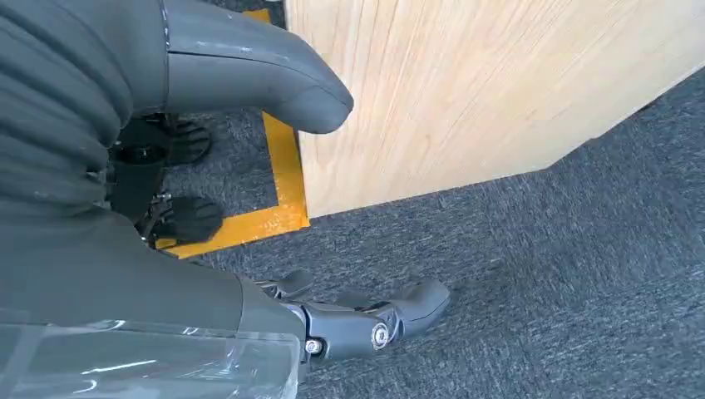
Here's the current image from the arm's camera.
is point (629,124) further away than 50 centimeters from cam
Answer yes or no.
yes

Point (401,366) and point (629,124): distance?
83 centimeters

am i right that point (401,366) is further from camera than point (365,26)
Answer yes or no.
yes

Could you estimate how far point (299,20) is from the camera?
27 centimeters

Let me know the depth of point (577,269).
78 centimeters

Range to point (668,86)?
55 centimeters

